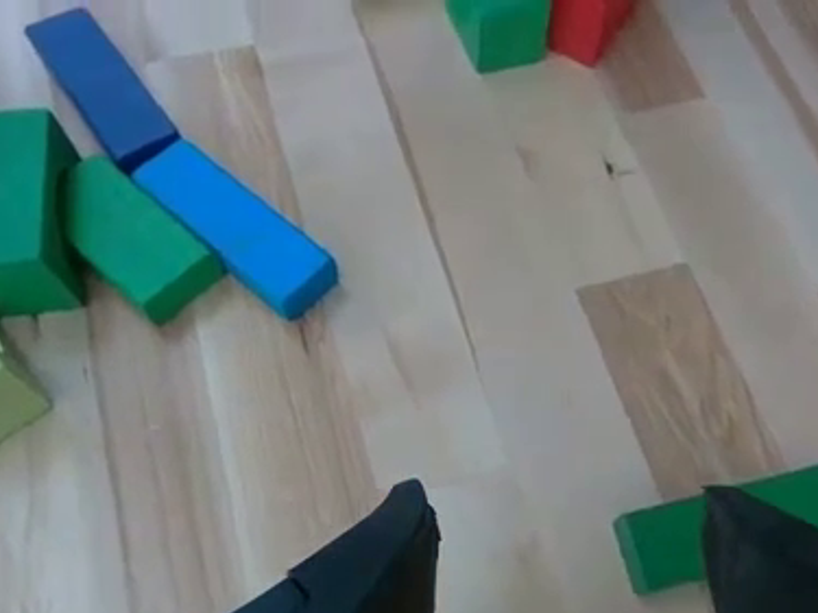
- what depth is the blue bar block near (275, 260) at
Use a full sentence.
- The camera's distance to the blue bar block near (275, 260) comes out to 0.24 m.
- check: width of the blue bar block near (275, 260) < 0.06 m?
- Yes
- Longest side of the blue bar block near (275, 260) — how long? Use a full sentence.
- The real-world length of the blue bar block near (275, 260) comes to approximately 0.08 m.
